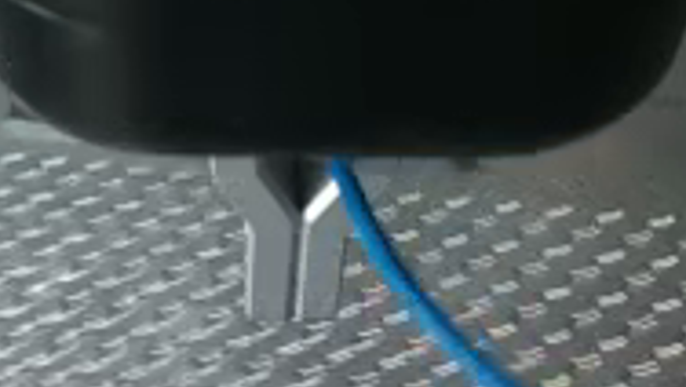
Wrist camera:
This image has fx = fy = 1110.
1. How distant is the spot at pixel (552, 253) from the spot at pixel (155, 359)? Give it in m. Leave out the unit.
0.166
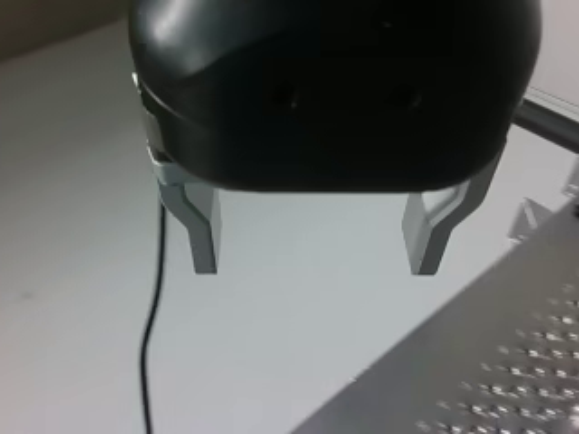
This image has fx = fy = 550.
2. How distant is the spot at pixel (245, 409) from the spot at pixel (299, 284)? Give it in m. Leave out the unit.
0.105
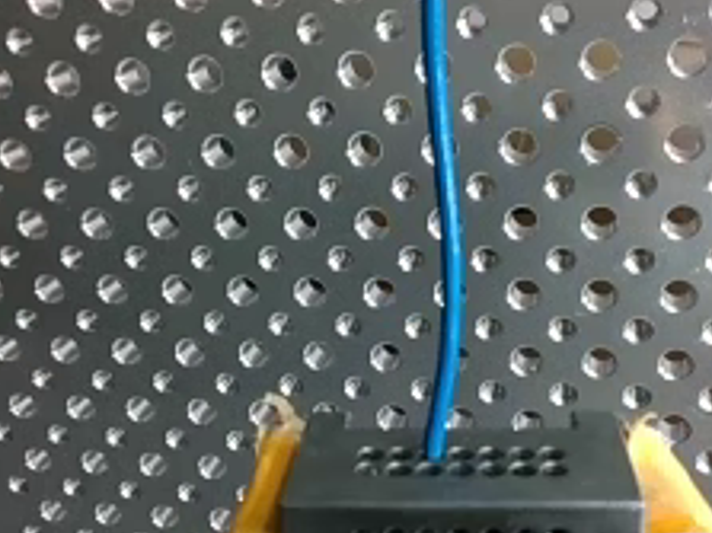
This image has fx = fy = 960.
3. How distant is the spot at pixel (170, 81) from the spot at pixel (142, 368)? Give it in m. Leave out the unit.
0.088
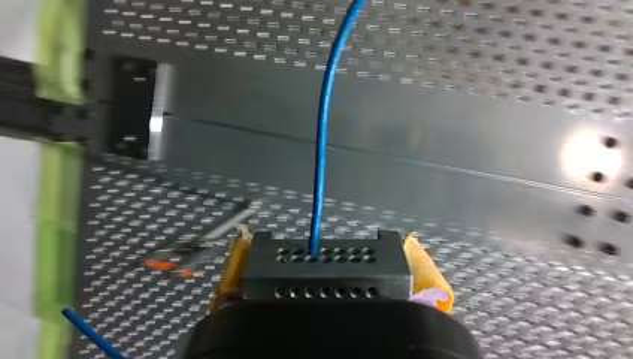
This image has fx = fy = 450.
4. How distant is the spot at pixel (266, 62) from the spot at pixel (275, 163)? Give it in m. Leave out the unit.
0.097
